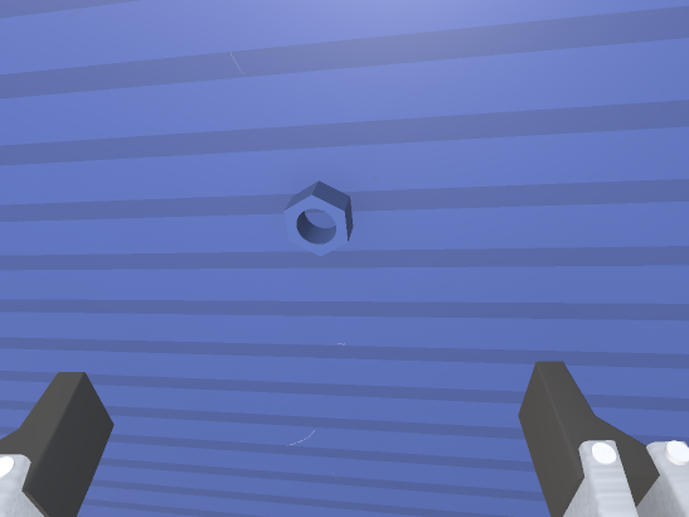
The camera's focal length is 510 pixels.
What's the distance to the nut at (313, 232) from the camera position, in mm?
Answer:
140 mm
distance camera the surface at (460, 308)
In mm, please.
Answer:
149 mm
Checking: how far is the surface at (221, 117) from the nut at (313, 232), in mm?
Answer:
38 mm
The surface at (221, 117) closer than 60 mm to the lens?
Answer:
no
